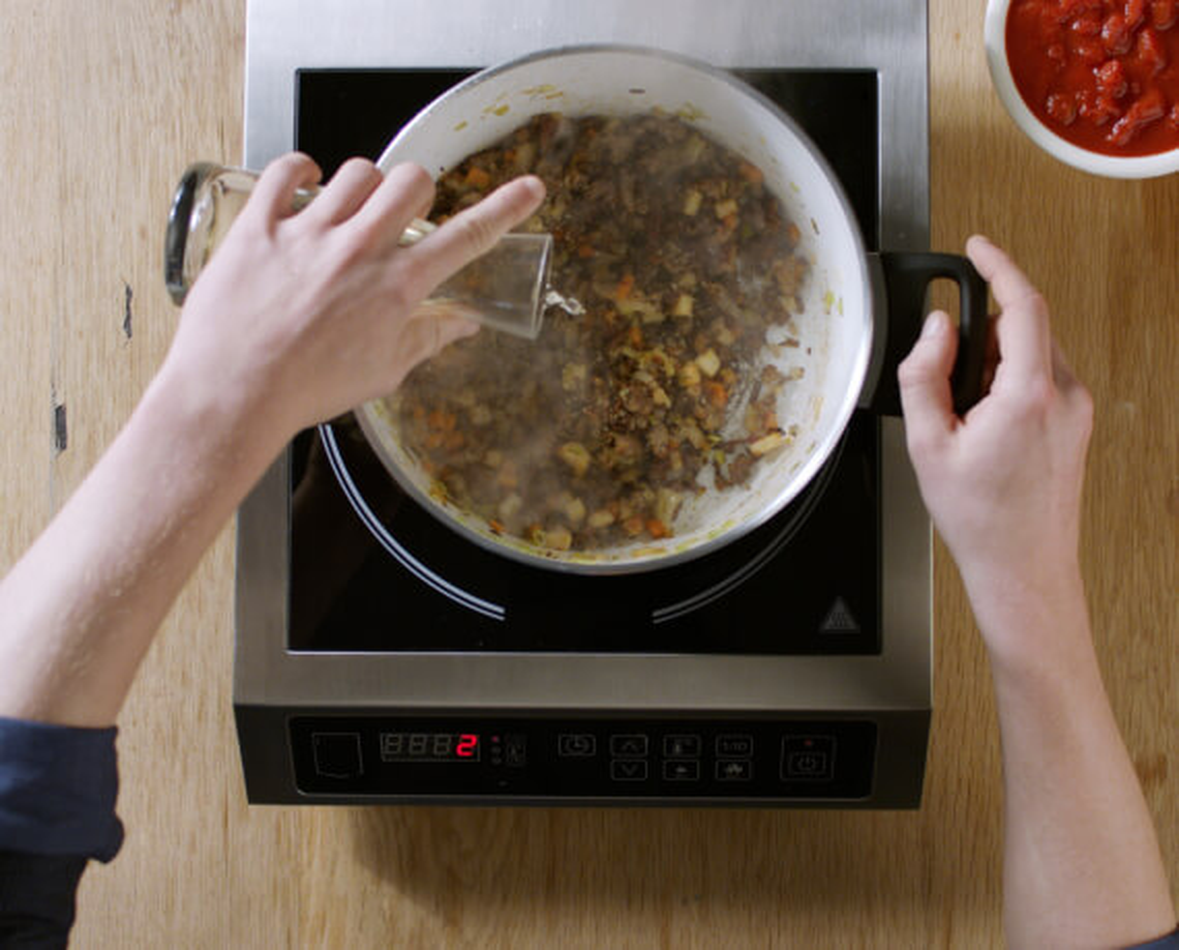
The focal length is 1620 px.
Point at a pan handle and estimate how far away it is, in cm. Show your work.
Position in the image: (909, 321)
Opposite edges: (900, 412), (921, 251)
Span in pixels = sqrt((921 - 900)^2 + (412 - 251)^2) = 162 px
Real span ≈ 7.1 cm
Distance = focal length * real span / span in pixels = 1620 * 7.1 / 162 = 71.0 cm
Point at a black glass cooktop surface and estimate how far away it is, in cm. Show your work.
Position in the image: (545, 609)
Opposite edges: (292, 481), (875, 472)
Span in pixels = sqrt((875 - 292)^2 + (481 - 472)^2) = 583 px
Real span ≈ 27.5 cm
Distance = focal length * real span / span in pixels = 1620 * 27.5 / 583 = 76.4 cm
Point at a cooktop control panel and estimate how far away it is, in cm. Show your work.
Position in the image: (584, 758)
Opposite edges: (294, 758), (873, 758)
Span in pixels = 873 - 294 = 579 px
Real span ≈ 27.3 cm
Distance = focal length * real span / span in pixels = 1620 * 27.3 / 579 = 76.4 cm
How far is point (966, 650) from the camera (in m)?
0.807
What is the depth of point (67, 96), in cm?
81.8
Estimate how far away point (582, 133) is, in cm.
77.1
